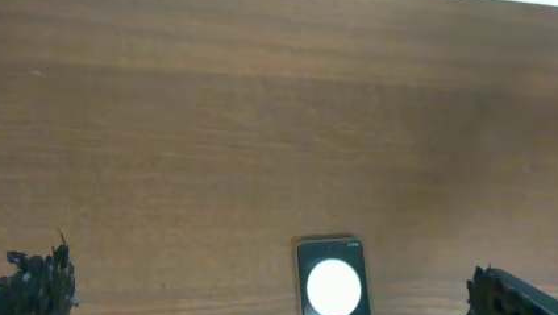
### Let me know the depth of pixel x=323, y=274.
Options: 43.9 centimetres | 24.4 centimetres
43.9 centimetres

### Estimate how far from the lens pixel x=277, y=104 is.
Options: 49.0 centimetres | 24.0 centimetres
49.0 centimetres

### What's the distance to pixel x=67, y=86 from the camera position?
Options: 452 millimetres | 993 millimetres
452 millimetres

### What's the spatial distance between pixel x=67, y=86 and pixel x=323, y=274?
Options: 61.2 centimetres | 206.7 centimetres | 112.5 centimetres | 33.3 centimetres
33.3 centimetres

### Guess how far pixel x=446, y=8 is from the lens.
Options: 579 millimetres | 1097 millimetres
579 millimetres

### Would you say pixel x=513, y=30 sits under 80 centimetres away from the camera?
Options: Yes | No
Yes

